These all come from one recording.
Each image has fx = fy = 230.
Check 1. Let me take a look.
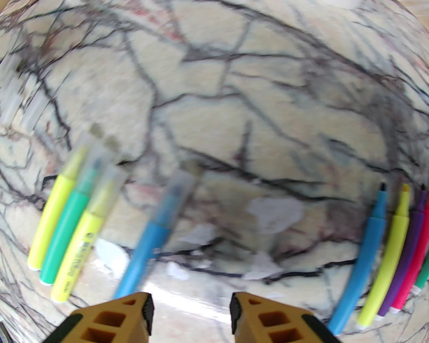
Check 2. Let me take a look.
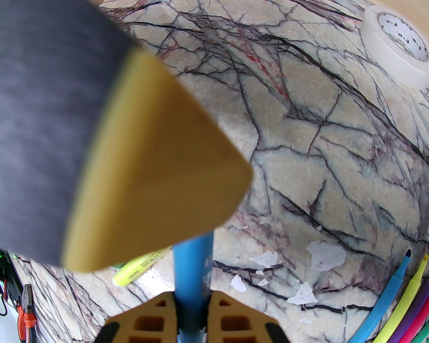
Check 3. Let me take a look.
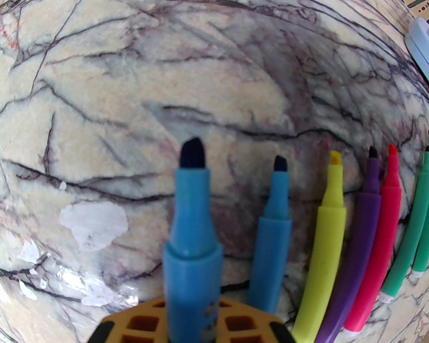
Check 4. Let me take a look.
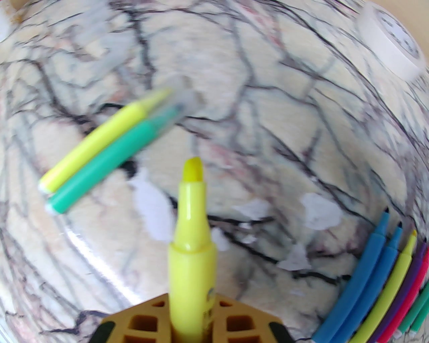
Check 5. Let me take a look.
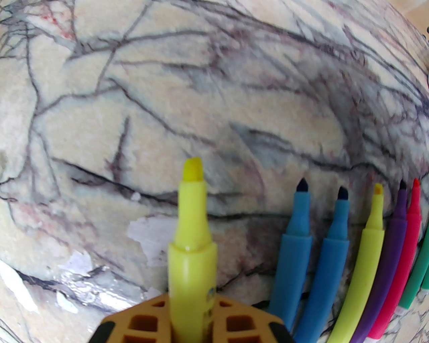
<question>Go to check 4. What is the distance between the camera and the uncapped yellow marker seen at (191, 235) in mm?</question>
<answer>about 64 mm</answer>
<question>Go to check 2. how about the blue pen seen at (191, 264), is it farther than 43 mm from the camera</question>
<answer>yes</answer>
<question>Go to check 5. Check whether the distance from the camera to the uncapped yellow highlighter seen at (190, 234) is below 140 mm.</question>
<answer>yes</answer>
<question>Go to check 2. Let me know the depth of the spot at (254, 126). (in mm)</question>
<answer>about 188 mm</answer>
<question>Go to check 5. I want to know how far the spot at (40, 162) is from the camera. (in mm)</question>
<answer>about 103 mm</answer>
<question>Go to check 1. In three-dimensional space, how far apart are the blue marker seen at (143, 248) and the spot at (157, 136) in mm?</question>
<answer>about 72 mm</answer>
